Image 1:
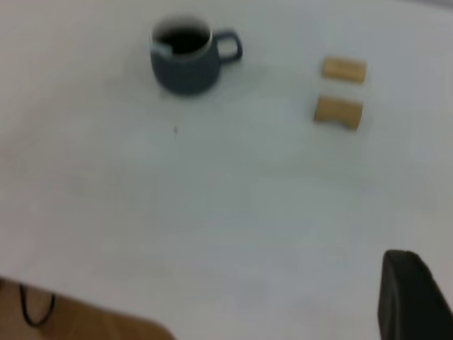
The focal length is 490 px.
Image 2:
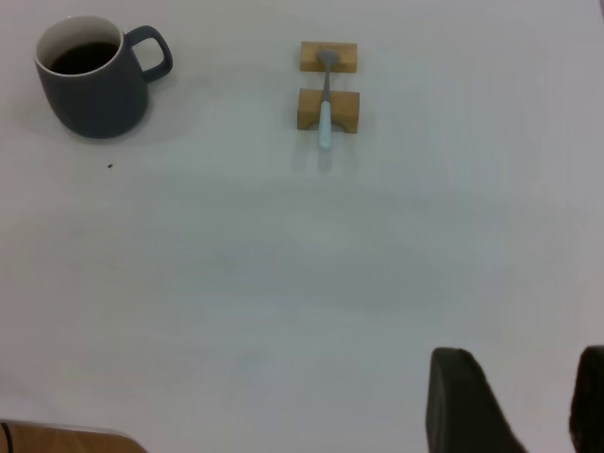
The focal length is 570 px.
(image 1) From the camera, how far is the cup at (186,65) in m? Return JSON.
{"result_m": 0.622}
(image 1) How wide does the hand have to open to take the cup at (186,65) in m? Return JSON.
{"result_m": 0.100}
